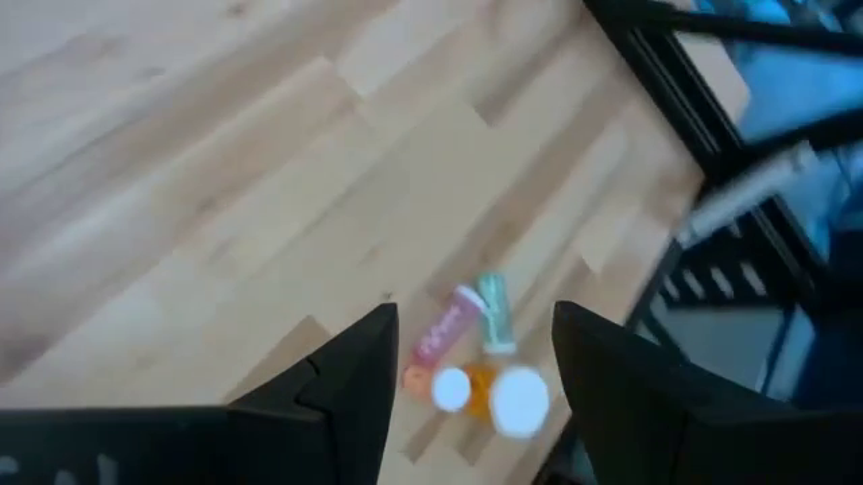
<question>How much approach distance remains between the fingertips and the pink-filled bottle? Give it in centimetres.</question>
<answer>Approximately 20.3 centimetres.</answer>
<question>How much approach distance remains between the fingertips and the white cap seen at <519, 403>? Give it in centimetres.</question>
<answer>Approximately 13.9 centimetres.</answer>
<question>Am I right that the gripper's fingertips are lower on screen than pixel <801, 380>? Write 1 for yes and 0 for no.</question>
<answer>0.</answer>
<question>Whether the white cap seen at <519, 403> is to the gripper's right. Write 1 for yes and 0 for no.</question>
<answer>1</answer>
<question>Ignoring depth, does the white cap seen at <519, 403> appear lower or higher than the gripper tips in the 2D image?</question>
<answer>Lower.</answer>
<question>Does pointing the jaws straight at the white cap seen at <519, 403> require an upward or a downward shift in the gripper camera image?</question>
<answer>Down.</answer>
